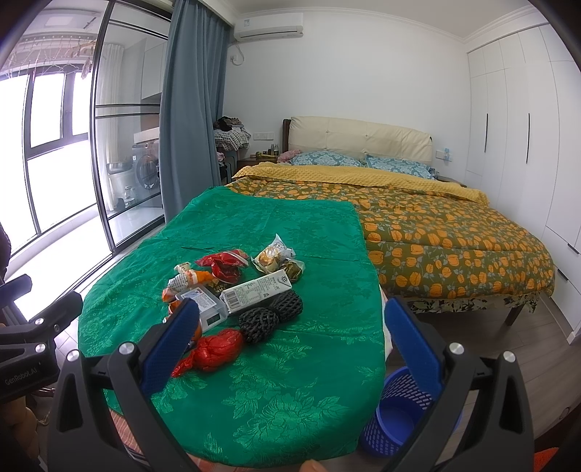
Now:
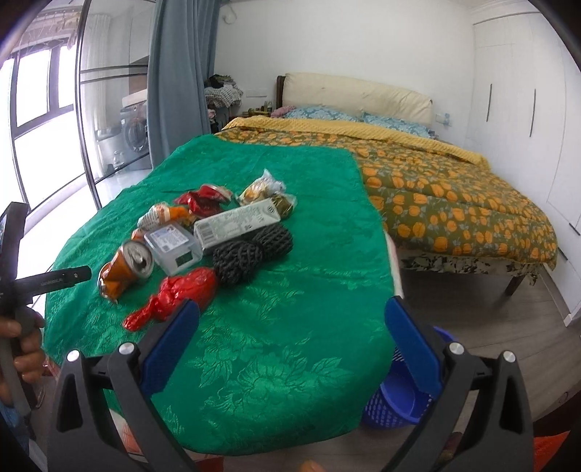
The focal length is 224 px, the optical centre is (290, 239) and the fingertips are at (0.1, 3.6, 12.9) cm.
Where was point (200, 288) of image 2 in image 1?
[231, 346]
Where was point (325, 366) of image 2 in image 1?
[327, 402]
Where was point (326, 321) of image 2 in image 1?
[328, 369]
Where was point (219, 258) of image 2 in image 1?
[245, 322]
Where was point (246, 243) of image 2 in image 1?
[265, 309]
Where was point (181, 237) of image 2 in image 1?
[209, 301]
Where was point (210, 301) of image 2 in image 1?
[237, 355]
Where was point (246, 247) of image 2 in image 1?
[265, 313]
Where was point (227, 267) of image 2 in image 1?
[252, 330]
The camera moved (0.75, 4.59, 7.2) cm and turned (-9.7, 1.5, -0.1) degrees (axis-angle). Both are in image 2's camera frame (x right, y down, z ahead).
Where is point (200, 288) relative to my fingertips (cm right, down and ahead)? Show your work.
Match in image 1: (231, 346)
Lens distortion: noticeable, but triangulation still works here
Corrected for the turn = (231, 346) rotated by (9.7, -1.5, 0.1) degrees = (228, 303)
Shift in x = 228 - 200 = 28 px
Pixels from centre = 228 - 290 = -62 px
Depth = (focal length * move right - pixels from centre * move ahead) / shift = (224 * 0.75 - (-62) * 7.2) / 28 = (168 - (-446.4)) / 28 = 614.4 / 28 = 21.9 cm
Right of the camera: about -9.5 cm
Down from the camera: about 5.1 cm
Offset = (right, down, depth) - fingertips = (-9.5, 5.1, 21.9) - (0.1, 3.6, 12.9) = (-9.6, 1.5, 9.0) cm
Between the fingers? no
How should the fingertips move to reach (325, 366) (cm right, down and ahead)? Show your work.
Match in image 1: (327, 402)
Lens distortion: too large to triangulate
Estimated depth: about 18.5 cm
Right of the camera: about 3.4 cm
Down from the camera: about 11.9 cm
Offset = (right, down, depth) - fingertips = (3.4, 11.9, 18.5) - (0.1, 3.6, 12.9) = (3.3, 8.3, 5.6) cm
Between the fingers? no
